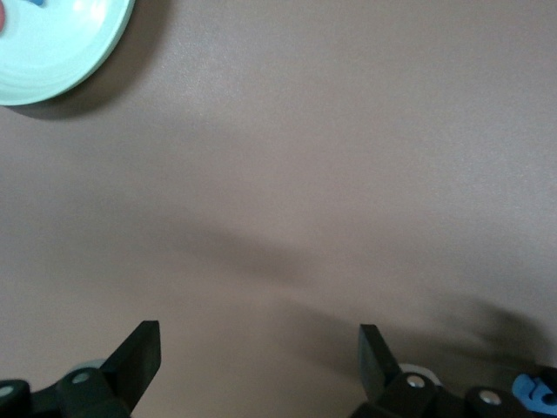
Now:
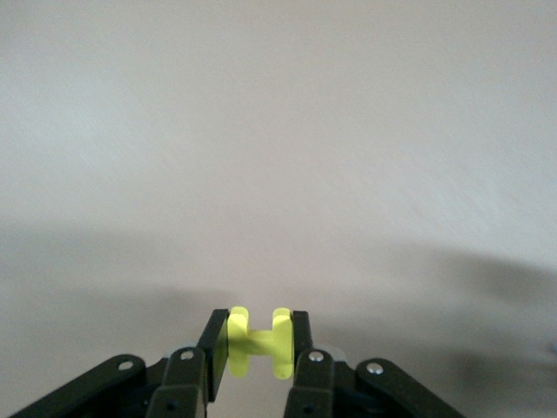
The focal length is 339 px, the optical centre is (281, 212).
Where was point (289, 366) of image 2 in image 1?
moved
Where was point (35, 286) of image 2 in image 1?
[188, 307]
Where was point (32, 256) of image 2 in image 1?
[188, 282]
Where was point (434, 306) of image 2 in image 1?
out of view
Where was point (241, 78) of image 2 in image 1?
[420, 141]
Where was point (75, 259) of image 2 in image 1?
[224, 293]
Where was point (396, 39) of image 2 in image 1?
out of view
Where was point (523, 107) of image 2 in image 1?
out of view
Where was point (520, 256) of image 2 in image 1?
out of view
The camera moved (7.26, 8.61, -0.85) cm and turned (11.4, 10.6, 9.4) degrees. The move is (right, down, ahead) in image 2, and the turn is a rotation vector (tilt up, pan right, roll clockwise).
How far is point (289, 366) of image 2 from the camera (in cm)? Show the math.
Match in image 1: it moved, so can't triangulate
Estimated depth ≈ 14.2 cm
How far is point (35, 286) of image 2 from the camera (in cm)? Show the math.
Match in image 1: (188, 307)
Lens distortion: small
Without the rotation = (188, 307) rotated by (-11.4, -10.6, -9.4) degrees = (130, 418)
Parallax in y = 418 − 286 = 132 px
Pixels from centre = 418 − 212 = 206 px
Depth = (focal length × move down − pixels from centre × move ahead) / parallax = (339 × 8.61 − 206 × (-0.85)) / 132 = (2918.79 − (-175.1)) / 132 = 3093.89 / 132 = 23.4 cm
